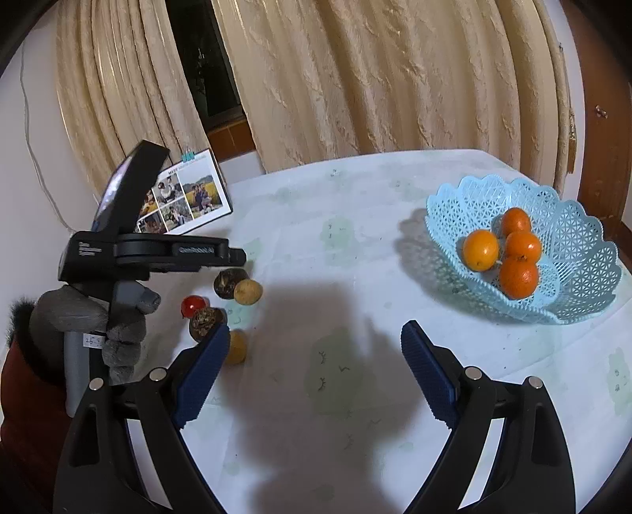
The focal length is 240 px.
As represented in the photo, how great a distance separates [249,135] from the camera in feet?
2.38

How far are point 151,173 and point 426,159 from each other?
48.9 centimetres

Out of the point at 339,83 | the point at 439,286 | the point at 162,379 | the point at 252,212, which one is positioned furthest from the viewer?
the point at 339,83

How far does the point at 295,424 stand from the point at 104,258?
0.16 meters

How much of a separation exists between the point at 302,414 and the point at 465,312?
148 mm

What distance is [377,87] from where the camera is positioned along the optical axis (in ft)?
1.94

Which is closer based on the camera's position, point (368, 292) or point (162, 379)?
point (162, 379)

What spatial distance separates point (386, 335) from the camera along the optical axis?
6.92 inches

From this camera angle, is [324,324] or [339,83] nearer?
[324,324]

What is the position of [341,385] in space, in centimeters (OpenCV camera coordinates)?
(2.0, 8.8, 15.4)

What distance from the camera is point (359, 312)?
201 millimetres

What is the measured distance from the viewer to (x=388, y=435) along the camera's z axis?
0.12m

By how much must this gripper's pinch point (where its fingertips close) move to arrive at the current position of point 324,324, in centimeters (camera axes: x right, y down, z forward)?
(0.9, 1.8, 7.2)

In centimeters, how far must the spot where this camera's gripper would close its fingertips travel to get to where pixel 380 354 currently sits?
6.9

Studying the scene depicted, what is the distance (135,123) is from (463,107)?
1080 millimetres

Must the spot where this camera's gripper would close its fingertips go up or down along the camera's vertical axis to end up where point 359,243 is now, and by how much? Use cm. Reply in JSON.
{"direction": "up", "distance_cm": 5.5}

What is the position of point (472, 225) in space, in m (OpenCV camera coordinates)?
(0.178, -0.038, 0.228)

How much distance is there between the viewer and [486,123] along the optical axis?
539mm

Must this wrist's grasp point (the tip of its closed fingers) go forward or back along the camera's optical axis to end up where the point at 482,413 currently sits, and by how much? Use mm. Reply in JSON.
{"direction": "back", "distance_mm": 83}

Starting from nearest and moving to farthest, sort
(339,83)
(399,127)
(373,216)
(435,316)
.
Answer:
(435,316) < (373,216) < (339,83) < (399,127)

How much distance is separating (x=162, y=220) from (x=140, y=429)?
16.16 inches

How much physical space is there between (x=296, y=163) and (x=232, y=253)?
23.76 inches

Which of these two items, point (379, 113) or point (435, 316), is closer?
point (435, 316)

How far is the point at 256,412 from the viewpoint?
0.15m

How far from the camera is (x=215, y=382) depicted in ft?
0.57

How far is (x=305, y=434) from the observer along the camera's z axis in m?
0.13

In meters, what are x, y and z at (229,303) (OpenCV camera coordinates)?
(-0.092, 0.048, 0.251)
